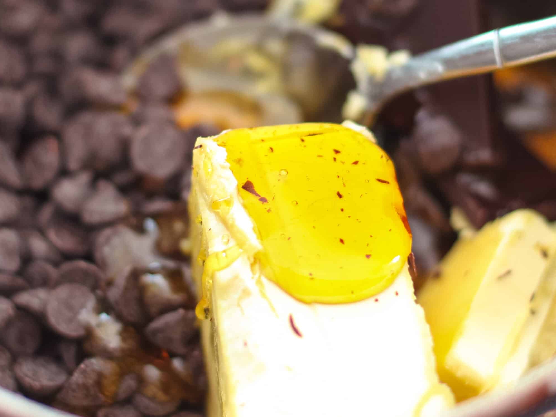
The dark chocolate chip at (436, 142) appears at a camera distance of 18.2 cm.
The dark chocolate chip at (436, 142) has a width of 1.1 cm.
